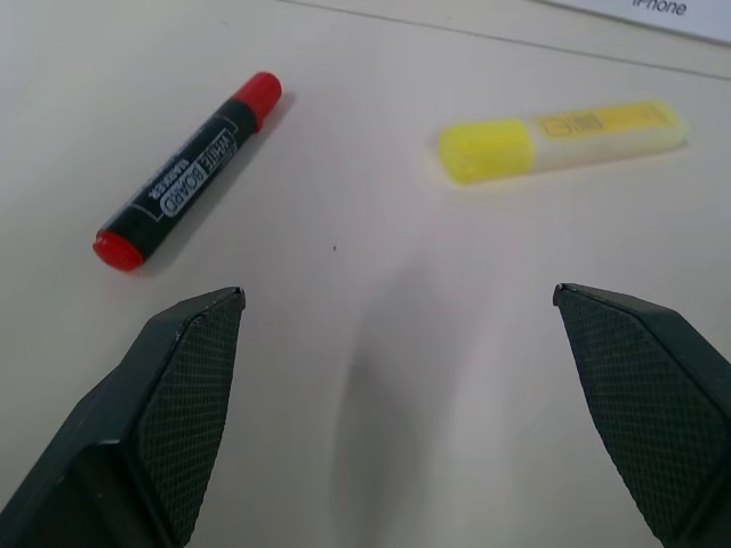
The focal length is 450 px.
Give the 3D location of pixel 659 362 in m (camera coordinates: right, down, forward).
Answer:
(0.045, 0.013, 0.067)

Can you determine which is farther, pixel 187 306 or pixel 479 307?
pixel 479 307

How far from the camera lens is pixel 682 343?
0.07m

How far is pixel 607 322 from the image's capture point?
3.21 inches

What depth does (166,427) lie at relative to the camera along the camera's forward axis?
0.205 feet

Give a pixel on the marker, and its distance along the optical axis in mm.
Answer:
(189, 171), 173 mm

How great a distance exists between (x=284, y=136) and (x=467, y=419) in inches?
5.60

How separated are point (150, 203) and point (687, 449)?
164mm

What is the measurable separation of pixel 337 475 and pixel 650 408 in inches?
3.07

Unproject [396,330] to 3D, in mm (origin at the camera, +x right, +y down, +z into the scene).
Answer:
(12, 18, 146)

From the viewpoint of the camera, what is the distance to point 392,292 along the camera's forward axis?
0.15m

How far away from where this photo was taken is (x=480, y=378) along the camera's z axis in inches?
5.33

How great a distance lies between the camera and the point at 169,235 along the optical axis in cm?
16.5

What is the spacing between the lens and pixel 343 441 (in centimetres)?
12.4

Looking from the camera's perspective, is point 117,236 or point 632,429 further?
point 117,236

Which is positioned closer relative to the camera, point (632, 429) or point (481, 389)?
point (632, 429)

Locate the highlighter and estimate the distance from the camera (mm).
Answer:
(561, 139), 196 mm

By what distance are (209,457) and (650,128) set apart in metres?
0.23

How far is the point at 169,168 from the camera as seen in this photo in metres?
0.17
